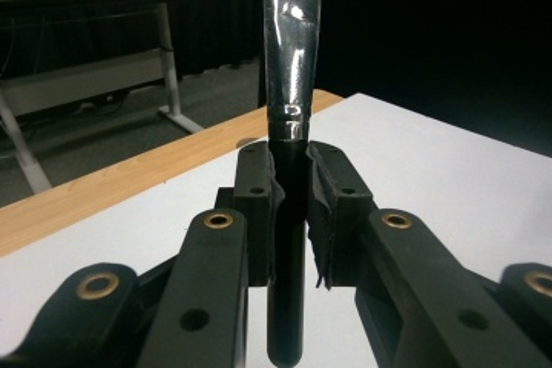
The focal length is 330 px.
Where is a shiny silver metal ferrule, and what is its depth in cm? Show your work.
Pixel: (284, 120)
Opposite edges: (266, 70), (313, 70)
Span in pixels = 313 - 266 = 47 px
True span ~ 1.3 cm
Distance = focal length * true span / span in pixels = 330 * 1.3 / 47 = 9.1 cm
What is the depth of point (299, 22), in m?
0.087
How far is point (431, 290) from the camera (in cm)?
5.5
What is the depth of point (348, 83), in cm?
102.3
